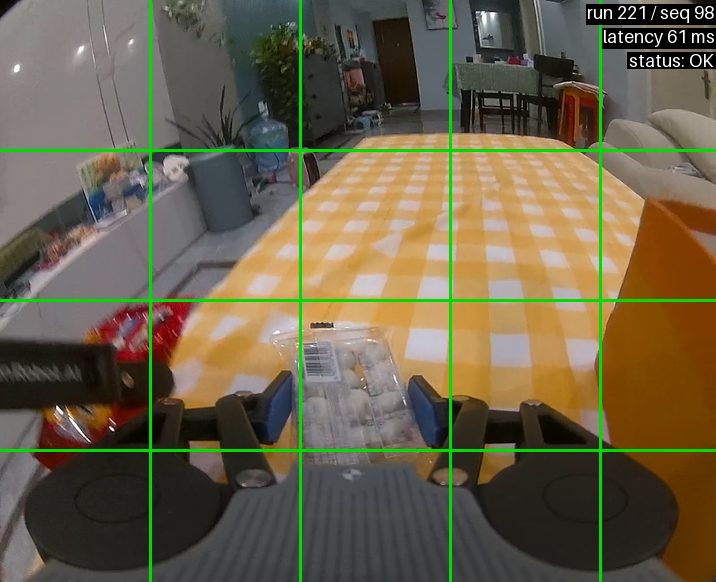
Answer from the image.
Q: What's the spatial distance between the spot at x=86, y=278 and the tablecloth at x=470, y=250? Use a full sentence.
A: In the real scene, the spot at x=86, y=278 and the tablecloth at x=470, y=250 are separated by 126 cm, point to point.
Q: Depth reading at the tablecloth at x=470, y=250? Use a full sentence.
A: The distance between the lens and the tablecloth at x=470, y=250 is 30 cm.
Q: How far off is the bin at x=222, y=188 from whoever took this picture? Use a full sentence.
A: From the viewpoint of this photo, the bin at x=222, y=188 is 143 cm away.
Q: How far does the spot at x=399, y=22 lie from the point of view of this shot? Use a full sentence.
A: The scene depth at the spot at x=399, y=22 is 378 cm.
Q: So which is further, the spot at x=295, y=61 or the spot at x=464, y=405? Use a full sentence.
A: Of the spot at x=295, y=61 and the spot at x=464, y=405, the one sitting further away is the spot at x=295, y=61.
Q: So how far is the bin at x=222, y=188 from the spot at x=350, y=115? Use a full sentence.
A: The 3D distance between the bin at x=222, y=188 and the spot at x=350, y=115 comes to 311 cm.
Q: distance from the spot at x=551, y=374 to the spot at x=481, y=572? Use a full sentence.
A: The straight-line distance between the spot at x=551, y=374 and the spot at x=481, y=572 is 18 cm.
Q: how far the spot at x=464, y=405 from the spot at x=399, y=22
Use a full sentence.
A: The 3D distance between the spot at x=464, y=405 and the spot at x=399, y=22 comes to 572 cm.
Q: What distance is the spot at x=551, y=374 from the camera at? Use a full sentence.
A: The spot at x=551, y=374 sits 18 cm from the camera.
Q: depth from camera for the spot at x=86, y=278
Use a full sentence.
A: Relative to the camera, the spot at x=86, y=278 sits at a depth of 93 cm.
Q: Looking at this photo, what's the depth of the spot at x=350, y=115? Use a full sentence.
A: The z-distance from the camera to the spot at x=350, y=115 is 385 cm.
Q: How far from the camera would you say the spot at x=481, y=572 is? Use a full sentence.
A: The depth of the spot at x=481, y=572 is 3 cm.
